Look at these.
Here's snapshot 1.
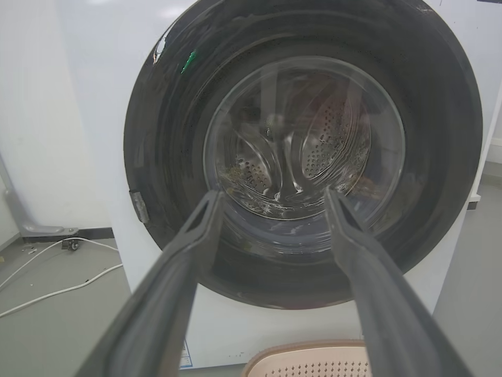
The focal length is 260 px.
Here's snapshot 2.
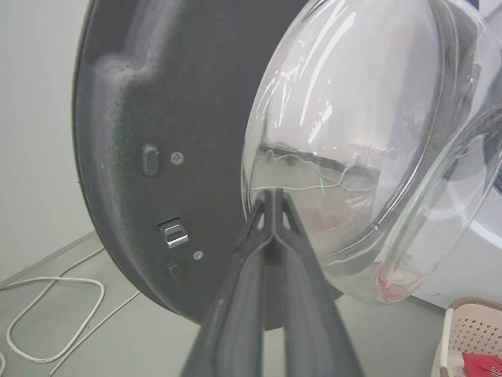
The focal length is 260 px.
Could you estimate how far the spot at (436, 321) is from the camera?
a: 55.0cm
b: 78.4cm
a
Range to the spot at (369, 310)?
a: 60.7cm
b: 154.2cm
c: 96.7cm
a
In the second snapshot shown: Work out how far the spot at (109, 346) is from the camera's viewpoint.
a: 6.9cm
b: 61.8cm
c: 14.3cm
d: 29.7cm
b
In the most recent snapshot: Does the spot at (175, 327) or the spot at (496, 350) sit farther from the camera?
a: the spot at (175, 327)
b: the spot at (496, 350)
a
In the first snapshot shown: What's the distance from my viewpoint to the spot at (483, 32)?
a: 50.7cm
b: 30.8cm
b
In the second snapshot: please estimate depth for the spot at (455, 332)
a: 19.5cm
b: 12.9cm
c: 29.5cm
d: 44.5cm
d
